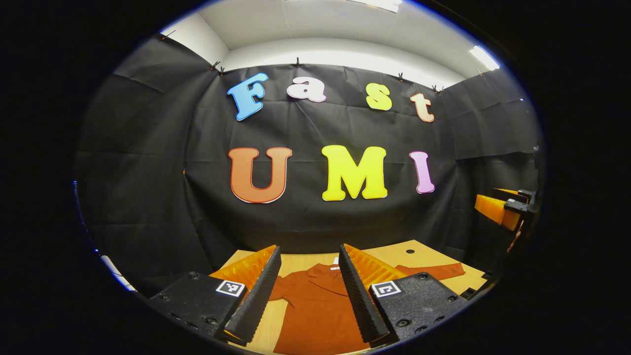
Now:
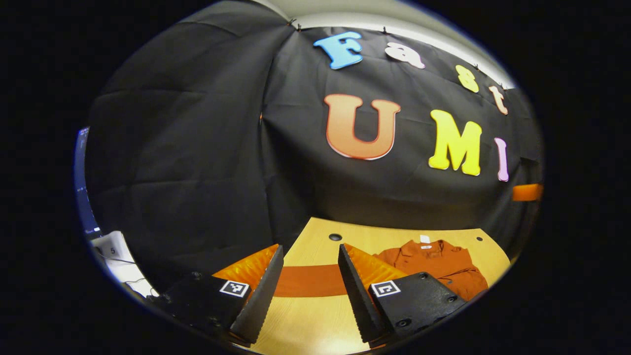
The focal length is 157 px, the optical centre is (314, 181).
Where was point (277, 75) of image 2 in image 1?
[194, 131]
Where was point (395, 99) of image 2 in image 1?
[288, 143]
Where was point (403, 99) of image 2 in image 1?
[296, 142]
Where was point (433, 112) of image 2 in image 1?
[324, 149]
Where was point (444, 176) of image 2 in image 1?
[342, 205]
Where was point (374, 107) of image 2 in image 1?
[269, 156]
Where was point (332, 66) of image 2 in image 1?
[237, 117]
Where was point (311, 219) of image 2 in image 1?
[238, 251]
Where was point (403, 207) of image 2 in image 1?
[307, 238]
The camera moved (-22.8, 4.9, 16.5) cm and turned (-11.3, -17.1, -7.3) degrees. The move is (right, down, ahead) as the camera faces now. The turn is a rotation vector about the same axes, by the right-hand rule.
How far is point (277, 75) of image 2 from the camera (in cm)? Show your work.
Same point in image 1: (194, 131)
Lens distortion: too large to triangulate
Depth by eye ~ 57.3 cm
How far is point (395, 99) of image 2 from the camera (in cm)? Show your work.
Same point in image 1: (288, 143)
Lens distortion: too large to triangulate
Depth by eye ~ 53.0 cm
